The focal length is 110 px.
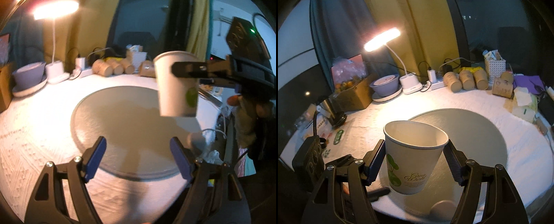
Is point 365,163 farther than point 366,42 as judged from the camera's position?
No

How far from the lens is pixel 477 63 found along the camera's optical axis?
0.49 metres

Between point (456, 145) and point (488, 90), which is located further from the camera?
point (488, 90)

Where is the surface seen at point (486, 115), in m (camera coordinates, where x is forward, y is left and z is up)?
(0.267, -0.216, -0.008)

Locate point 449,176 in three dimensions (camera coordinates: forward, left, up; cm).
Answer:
(17.0, -6.7, -12.3)

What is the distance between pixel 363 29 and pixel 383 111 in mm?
502

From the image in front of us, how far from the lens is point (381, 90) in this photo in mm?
503

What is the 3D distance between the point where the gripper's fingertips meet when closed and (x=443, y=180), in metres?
0.11

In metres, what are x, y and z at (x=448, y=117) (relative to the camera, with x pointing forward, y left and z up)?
(0.308, -0.102, -0.016)

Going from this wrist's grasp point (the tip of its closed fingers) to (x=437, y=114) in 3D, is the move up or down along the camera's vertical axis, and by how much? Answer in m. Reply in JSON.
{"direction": "up", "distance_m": 0.031}

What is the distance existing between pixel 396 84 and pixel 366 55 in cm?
29.3

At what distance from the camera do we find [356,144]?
1.034 feet

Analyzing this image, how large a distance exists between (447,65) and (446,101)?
0.20m

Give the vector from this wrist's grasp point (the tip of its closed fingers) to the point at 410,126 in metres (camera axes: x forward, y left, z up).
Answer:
(0.015, 0.007, 0.018)

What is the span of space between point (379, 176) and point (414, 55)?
1.722 feet

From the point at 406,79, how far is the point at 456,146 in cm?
41.9

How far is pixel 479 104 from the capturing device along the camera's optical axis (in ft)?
1.04

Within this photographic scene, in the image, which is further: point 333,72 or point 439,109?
point 333,72

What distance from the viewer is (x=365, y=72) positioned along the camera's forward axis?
21.64 inches

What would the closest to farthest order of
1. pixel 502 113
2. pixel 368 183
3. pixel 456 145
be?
pixel 368 183 → pixel 456 145 → pixel 502 113

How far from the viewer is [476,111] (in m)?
0.30

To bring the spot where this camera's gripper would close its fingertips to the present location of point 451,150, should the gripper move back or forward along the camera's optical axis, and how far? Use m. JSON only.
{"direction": "back", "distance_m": 0.037}

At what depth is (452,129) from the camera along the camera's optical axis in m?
0.27

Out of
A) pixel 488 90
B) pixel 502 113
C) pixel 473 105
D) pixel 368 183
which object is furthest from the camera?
pixel 488 90

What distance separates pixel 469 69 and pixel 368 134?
20.35 inches

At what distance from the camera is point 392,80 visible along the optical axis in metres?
0.49

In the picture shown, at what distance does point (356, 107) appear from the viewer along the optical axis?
510 mm
